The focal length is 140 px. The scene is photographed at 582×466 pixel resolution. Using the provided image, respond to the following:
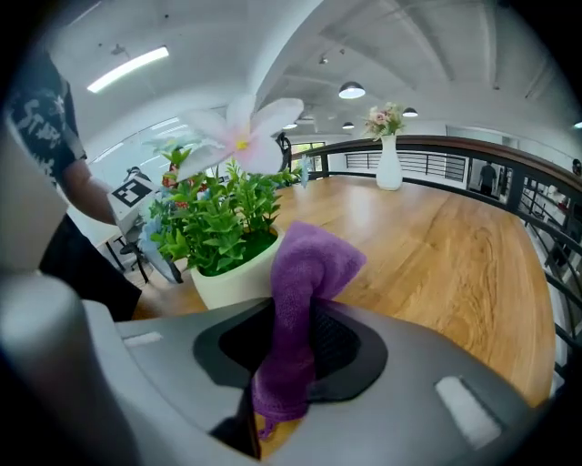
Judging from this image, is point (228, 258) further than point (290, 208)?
No

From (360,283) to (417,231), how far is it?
18.4cm

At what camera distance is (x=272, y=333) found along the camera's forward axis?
0.090m

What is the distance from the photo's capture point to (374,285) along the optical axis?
0.151 m

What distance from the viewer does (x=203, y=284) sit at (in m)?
0.105

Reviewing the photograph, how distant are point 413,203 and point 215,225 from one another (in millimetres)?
478

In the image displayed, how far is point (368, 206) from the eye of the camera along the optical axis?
0.360m

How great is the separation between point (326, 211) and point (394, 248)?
211 mm

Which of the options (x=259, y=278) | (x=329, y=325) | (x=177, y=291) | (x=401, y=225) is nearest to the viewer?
(x=329, y=325)

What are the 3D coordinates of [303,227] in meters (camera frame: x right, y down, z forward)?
(0.008, -0.002, 0.115)

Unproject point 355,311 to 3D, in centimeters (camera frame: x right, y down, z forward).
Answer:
(3.8, 5.0, 7.3)

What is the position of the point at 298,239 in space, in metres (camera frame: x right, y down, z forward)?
(0.004, 0.008, 0.108)

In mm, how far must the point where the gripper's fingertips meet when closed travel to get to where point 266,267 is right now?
30

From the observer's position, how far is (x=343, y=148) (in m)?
0.865

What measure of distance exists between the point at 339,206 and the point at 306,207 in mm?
102

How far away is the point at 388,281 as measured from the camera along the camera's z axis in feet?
0.488

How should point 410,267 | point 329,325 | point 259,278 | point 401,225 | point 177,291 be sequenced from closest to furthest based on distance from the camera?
point 329,325, point 259,278, point 410,267, point 177,291, point 401,225

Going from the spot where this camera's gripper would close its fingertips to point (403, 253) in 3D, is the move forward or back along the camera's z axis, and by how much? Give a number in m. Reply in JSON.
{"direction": "forward", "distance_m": 0.076}

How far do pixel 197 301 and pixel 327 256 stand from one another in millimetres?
206

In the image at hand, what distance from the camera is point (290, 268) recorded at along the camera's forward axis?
9.8cm

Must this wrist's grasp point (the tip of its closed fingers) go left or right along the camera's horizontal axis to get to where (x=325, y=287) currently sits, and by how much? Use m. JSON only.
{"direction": "right", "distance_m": 0.032}

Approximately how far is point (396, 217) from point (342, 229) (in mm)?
143

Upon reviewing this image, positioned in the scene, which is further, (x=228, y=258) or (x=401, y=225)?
(x=401, y=225)

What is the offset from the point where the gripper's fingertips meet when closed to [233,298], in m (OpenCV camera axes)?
(-0.048, 0.010, 0.004)

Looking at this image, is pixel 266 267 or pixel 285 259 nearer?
pixel 285 259

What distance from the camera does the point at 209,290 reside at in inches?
4.18

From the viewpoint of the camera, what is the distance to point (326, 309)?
0.080 metres
